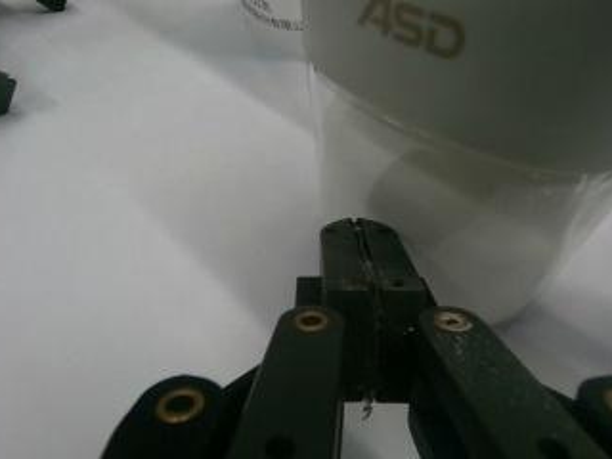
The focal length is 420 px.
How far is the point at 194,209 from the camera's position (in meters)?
0.155

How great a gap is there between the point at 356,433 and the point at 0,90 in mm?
202

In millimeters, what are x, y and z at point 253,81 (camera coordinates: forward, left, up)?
(195, 24, 69)

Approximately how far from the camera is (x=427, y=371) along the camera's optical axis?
66 mm

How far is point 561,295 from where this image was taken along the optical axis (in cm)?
12.2

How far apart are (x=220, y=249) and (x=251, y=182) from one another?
3.1 cm

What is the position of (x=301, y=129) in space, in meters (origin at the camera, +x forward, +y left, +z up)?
(0.173, 0.002, 0.042)

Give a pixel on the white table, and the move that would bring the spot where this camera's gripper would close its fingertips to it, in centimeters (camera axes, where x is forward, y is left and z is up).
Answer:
[108,238], offset (3.9, 8.3, 0.3)

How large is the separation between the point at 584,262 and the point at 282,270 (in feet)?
0.314

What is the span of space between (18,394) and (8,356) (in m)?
0.014

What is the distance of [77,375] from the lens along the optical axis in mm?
123

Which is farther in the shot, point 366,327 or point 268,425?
point 366,327

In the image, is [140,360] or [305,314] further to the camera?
[140,360]

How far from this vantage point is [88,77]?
0.210 metres

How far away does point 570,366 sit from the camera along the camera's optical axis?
11.1 cm

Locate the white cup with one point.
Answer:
[490, 125]

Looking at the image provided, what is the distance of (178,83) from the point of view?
0.658 ft

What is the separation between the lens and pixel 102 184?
167 millimetres

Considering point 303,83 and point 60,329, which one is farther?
point 303,83
